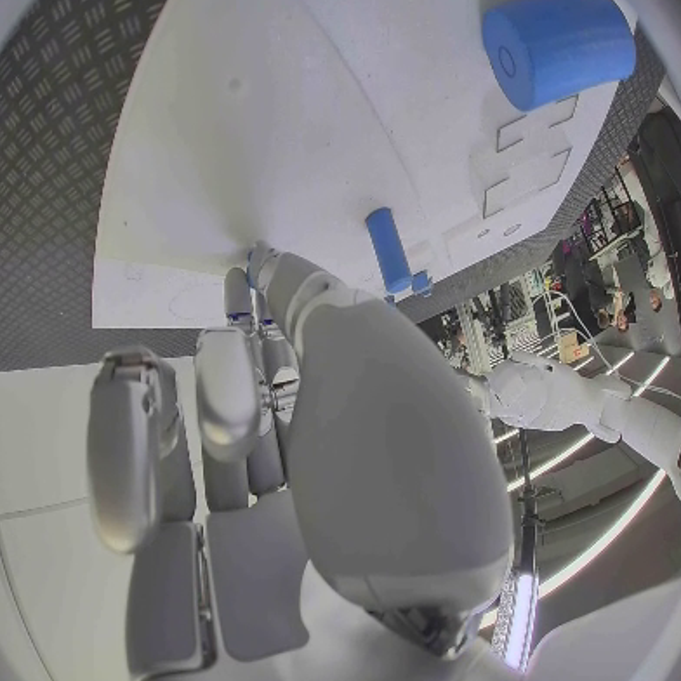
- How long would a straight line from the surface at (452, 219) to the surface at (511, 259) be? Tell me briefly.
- The straight-line distance between the surface at (452, 219) and the surface at (511, 259) is 31.0 cm.
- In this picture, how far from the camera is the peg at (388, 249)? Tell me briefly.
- From the viewpoint of this photo, the peg at (388, 249) is 12.5 cm away.
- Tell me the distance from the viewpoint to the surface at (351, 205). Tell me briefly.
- Measured from the camera, the surface at (351, 205) is 12.1 cm away.
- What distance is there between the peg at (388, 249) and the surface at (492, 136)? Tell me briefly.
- The distance of the peg at (388, 249) from the surface at (492, 136) is about 7.9 cm.
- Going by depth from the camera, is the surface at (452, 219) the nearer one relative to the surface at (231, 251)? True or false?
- false
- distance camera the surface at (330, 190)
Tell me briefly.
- The z-distance from the camera to the surface at (330, 190) is 10.6 cm.
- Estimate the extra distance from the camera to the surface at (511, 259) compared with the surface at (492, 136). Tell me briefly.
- Relative to the surface at (492, 136), the surface at (511, 259) is further back by 28.2 cm.
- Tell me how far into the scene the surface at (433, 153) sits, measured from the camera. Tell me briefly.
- Seen from the camera, the surface at (433, 153) lies at a depth of 10.7 cm.
